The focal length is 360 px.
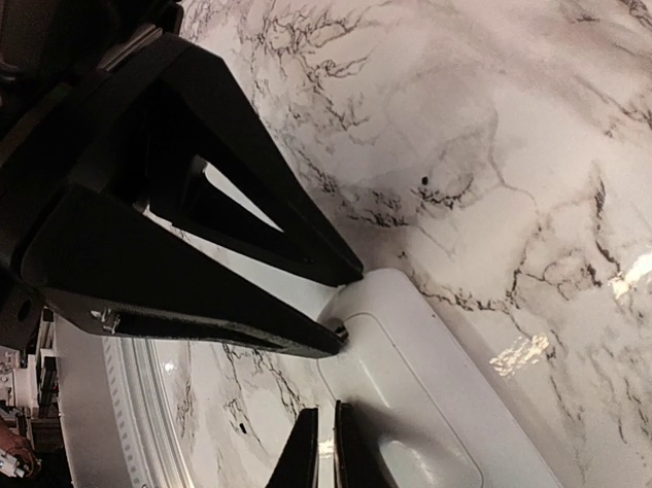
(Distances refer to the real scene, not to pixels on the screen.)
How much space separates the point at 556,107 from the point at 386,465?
0.114 m

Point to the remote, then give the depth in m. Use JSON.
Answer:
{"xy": [419, 378], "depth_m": 0.084}

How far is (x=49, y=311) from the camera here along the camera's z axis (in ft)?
1.904

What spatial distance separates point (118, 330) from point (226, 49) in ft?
0.724

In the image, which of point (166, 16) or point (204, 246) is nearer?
point (166, 16)

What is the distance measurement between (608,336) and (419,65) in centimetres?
11.2

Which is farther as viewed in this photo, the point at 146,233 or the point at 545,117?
the point at 545,117

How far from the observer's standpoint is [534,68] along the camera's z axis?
9.3 cm

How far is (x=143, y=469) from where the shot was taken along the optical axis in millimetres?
221

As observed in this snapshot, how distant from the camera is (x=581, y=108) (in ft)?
0.269

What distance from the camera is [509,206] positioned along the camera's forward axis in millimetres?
95

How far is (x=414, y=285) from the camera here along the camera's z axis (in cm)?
10.8

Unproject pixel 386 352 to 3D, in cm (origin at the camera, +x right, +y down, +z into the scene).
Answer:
(1.6, 2.9, 9.0)

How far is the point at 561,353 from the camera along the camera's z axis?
7.8 cm

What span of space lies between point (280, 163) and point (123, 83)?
4.4 cm

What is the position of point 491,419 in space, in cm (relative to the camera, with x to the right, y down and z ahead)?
(4.2, 4.5, 7.6)

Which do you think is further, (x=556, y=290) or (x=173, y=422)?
(x=173, y=422)

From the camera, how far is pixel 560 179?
8.5 cm
